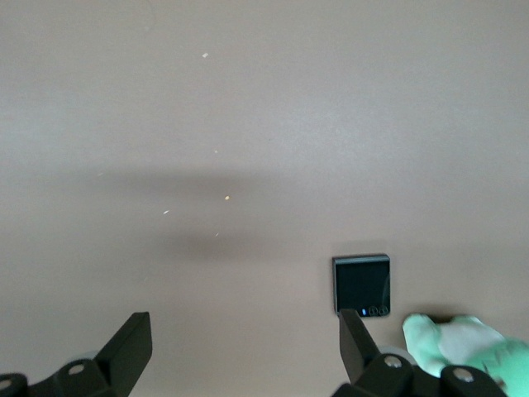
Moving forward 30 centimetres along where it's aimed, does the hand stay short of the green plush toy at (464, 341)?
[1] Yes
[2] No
[2] No
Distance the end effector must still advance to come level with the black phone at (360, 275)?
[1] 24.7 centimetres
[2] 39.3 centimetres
[1] 24.7 centimetres
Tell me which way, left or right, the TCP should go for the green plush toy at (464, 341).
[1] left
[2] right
[2] right
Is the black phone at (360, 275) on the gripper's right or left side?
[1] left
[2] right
[2] right
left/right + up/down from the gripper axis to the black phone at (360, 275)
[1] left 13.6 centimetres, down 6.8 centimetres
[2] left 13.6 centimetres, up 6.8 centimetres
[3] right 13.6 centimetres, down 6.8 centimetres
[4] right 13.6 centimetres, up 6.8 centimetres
[3] right 13.6 centimetres, down 6.8 centimetres
